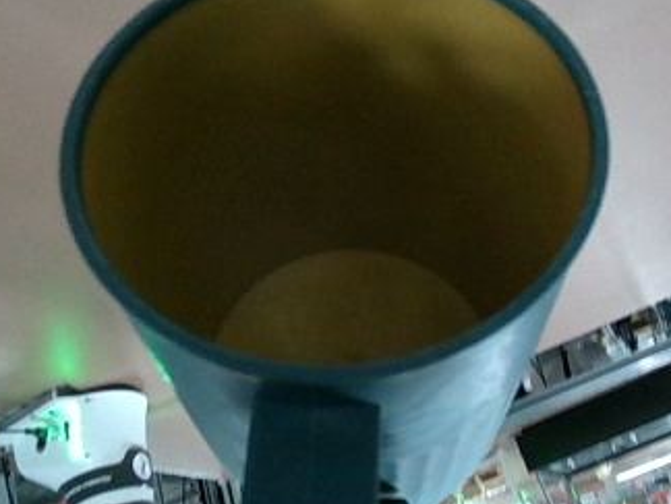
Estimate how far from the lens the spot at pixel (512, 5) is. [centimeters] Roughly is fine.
About 13 cm from the camera.
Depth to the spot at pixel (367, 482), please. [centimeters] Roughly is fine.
11 cm, roughly.
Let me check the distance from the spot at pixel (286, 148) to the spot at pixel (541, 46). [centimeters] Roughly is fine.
About 6 cm, straight-line.
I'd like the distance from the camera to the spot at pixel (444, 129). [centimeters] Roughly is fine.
It's about 17 cm away.
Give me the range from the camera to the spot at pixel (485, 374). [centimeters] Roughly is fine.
Depth: 12 cm.
